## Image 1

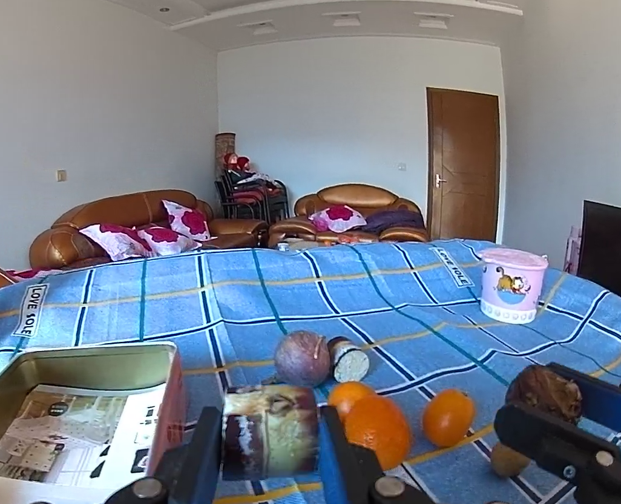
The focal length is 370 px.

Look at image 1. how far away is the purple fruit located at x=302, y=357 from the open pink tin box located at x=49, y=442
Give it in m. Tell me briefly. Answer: About 0.21 meters apart.
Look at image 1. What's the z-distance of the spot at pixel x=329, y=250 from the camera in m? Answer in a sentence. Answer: That's 0.56 meters.
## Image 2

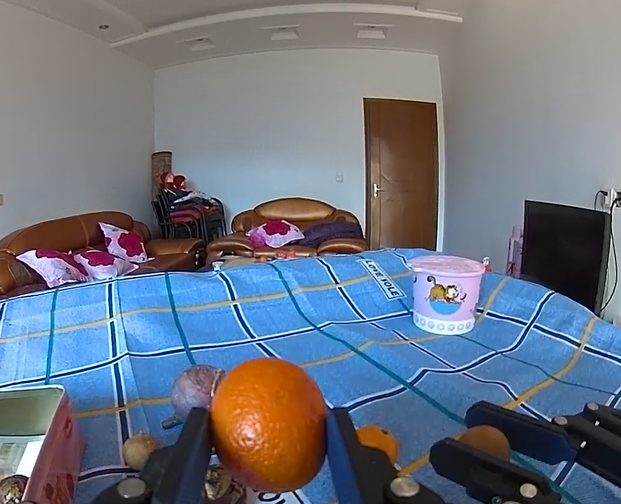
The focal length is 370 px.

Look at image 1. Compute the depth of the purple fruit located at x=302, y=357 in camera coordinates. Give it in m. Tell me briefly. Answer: 0.27 meters, roughly.
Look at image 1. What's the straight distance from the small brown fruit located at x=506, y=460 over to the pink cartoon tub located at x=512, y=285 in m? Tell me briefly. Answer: Somewhere around 0.30 meters.
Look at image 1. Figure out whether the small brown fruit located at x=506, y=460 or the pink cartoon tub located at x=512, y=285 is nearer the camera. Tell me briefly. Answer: the small brown fruit
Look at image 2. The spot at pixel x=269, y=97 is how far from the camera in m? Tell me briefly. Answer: Depth: 4.24 meters.
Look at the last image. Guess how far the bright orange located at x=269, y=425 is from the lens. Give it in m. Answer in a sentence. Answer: Its depth is about 0.10 meters.
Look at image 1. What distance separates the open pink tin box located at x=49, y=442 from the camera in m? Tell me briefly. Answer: Maybe 0.19 meters.
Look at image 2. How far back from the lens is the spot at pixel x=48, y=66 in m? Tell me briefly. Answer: Maybe 2.38 meters.
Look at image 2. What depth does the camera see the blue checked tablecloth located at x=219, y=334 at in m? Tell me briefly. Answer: Around 0.40 meters.
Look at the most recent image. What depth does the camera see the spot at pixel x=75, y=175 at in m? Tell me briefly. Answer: Estimated at 2.89 meters.
